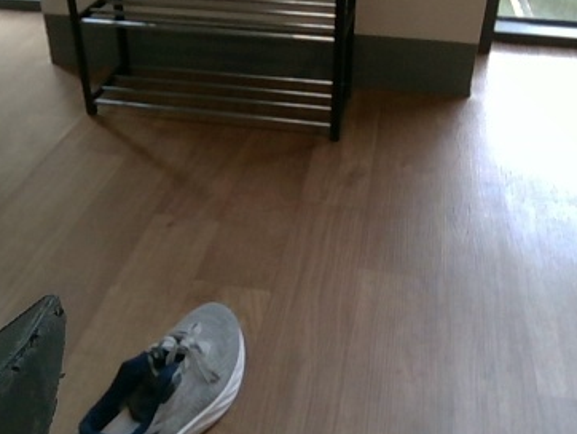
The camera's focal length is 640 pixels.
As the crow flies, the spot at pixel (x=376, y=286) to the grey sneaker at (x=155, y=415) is 35.3 cm.
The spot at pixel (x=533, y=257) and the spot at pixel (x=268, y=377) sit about 42.0 cm from each other.
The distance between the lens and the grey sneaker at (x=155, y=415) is 61.3 cm.
